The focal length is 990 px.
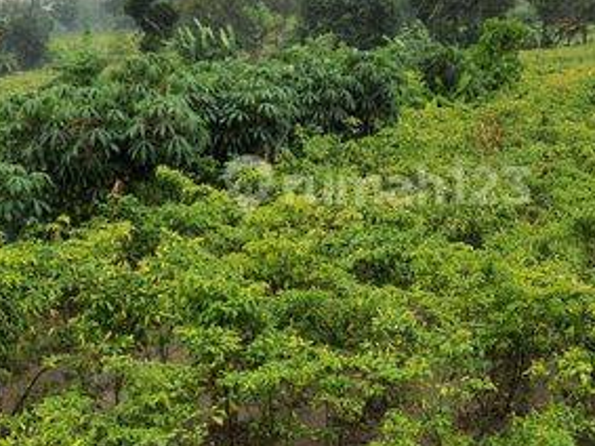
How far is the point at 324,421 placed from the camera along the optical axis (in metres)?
7.10

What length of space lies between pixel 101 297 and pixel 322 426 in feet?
6.03

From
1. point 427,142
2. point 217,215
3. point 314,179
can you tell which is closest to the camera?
point 217,215

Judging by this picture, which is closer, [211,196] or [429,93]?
[211,196]

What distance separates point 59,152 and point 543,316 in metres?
6.56

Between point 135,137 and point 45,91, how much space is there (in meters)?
1.51

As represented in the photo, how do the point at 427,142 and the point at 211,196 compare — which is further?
the point at 427,142

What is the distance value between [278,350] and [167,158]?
6.10m

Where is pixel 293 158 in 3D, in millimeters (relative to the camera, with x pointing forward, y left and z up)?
(13125, 45, 853)

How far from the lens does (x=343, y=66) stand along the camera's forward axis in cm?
1626

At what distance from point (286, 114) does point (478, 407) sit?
7.75 meters

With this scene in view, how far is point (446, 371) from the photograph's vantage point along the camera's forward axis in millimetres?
6102

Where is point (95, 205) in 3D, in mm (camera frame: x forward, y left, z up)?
(11080, 2203, 202)

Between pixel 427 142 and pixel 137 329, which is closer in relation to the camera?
pixel 137 329

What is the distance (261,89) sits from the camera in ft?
44.7

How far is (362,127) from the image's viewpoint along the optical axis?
644 inches

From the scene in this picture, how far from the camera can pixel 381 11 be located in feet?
125

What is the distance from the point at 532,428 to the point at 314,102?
10.4 m

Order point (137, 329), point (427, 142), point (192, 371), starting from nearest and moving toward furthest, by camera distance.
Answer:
point (192, 371)
point (137, 329)
point (427, 142)

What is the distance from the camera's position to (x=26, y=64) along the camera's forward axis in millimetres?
68772

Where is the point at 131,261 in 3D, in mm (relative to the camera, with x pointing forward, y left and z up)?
(8446, 1381, -322)

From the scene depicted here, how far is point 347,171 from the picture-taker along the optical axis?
11709mm

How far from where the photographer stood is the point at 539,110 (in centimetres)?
1681
